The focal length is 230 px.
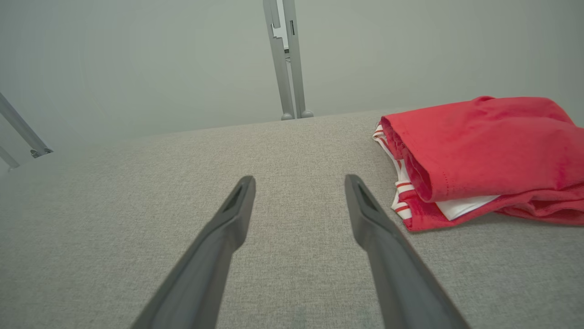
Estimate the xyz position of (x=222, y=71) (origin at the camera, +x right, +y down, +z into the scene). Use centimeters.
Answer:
(-20.9, -27.7, 68.3)

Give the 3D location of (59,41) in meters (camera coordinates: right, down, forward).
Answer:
(-0.691, -0.361, 0.627)

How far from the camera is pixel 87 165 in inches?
15.80

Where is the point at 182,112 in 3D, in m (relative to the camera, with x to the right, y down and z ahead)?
(-0.374, -0.171, 0.767)

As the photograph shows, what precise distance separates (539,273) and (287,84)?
0.669 metres

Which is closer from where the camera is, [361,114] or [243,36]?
[361,114]

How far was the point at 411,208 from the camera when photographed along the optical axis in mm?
212

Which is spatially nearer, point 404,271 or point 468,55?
point 404,271

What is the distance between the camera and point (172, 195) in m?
0.287

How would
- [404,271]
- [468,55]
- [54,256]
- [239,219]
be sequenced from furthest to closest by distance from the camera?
1. [468,55]
2. [54,256]
3. [239,219]
4. [404,271]

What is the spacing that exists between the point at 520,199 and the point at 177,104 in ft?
2.754

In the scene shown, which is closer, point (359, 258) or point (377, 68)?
point (359, 258)

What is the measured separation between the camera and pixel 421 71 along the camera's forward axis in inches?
25.99

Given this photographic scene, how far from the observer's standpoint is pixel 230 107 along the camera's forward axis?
75.3cm

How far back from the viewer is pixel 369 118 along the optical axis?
407mm

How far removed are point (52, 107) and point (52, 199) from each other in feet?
2.303

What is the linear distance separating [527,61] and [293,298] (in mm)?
905

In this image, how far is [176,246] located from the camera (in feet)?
0.744

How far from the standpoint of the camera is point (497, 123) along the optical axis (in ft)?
0.719

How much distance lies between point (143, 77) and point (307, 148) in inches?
25.94

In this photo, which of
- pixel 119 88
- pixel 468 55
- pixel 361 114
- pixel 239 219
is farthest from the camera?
pixel 119 88

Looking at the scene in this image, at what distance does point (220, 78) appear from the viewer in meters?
0.697

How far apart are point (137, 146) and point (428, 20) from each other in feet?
2.511
